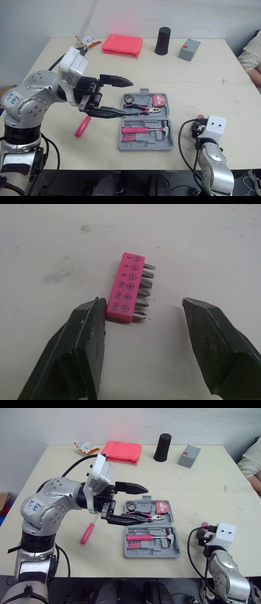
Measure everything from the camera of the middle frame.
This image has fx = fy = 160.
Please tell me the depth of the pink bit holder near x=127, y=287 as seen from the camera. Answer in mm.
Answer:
Close to 103 millimeters.
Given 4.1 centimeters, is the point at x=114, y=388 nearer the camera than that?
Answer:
no
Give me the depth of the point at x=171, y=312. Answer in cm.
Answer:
The camera is 10.9 centimeters from the point at x=171, y=312.
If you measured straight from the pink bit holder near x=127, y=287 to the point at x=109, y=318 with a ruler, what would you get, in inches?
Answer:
Roughly 0.9 inches in a straight line.
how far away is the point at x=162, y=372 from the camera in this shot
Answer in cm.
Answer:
It's roughly 8.8 centimeters from the lens.
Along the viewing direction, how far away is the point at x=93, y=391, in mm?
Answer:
Somewhere near 64 millimeters.
